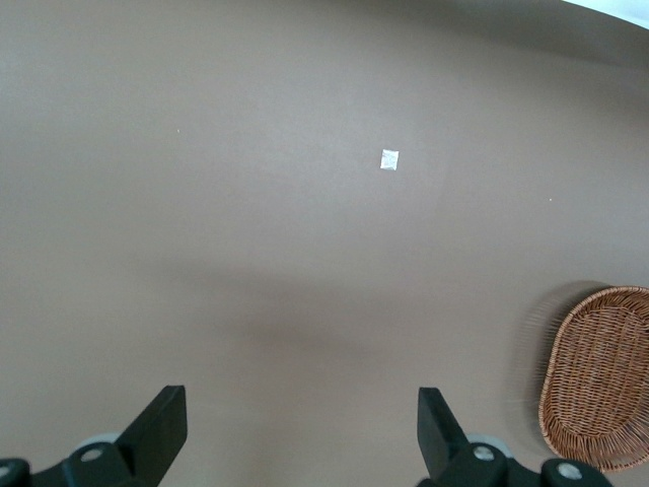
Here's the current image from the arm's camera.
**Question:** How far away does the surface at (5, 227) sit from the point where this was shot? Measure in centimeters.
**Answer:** ~55.9 centimeters.

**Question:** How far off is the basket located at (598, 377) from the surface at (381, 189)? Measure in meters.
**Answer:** ~0.475 meters.

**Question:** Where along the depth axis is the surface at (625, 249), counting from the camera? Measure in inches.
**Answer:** ~24.4 inches.

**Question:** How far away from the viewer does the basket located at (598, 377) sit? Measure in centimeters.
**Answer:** ~64.1 centimeters.

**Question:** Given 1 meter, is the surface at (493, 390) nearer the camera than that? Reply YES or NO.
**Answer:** YES.

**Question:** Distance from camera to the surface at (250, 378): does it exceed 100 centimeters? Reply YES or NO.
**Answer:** NO.

